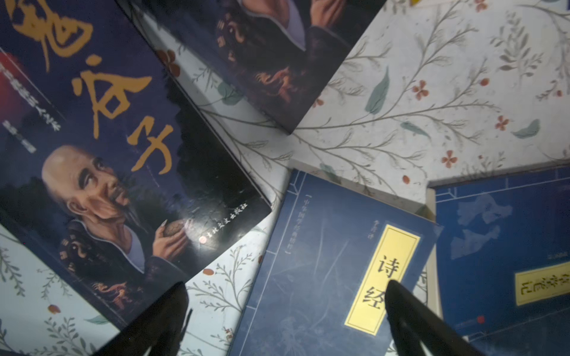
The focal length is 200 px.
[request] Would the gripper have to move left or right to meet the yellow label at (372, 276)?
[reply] right
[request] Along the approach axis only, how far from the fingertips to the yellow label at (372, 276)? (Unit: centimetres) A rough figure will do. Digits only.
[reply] 5
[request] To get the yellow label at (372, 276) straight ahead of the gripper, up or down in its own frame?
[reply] down
